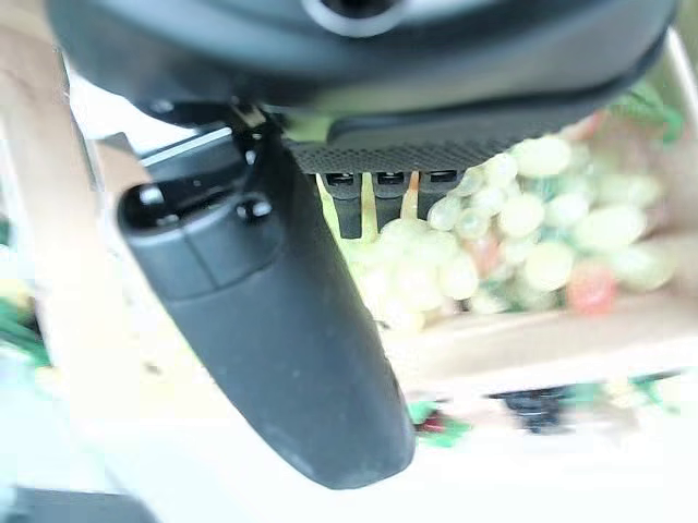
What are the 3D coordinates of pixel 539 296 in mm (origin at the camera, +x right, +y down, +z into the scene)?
(110, 15, 183)

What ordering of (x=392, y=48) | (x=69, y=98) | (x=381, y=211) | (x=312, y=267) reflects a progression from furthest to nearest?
(x=69, y=98) → (x=381, y=211) → (x=312, y=267) → (x=392, y=48)

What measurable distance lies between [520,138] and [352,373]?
5.7 centimetres

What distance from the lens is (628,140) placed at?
164mm

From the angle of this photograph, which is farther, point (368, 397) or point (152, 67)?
point (368, 397)

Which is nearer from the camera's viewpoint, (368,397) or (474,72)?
(474,72)

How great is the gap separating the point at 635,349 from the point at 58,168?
0.416 metres

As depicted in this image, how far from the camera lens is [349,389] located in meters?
0.071

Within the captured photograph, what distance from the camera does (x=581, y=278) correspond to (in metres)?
0.172

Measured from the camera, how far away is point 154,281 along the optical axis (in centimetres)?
5.2

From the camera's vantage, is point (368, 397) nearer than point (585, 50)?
No

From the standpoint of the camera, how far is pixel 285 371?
0.203ft

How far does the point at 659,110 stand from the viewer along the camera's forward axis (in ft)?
0.474

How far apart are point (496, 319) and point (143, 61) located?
0.664ft

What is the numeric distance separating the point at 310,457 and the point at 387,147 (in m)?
0.072

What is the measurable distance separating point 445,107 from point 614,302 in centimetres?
17.9

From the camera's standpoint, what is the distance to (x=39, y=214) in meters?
0.258

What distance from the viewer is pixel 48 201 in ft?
0.869

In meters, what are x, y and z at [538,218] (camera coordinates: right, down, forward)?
(0.107, -0.029, 0.180)

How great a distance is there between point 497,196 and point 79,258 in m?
0.320

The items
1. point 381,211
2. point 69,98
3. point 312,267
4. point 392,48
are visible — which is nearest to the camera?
point 392,48

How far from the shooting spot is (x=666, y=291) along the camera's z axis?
0.160 metres

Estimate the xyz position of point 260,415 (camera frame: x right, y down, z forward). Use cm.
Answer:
(-1.7, 3.0, 6.7)
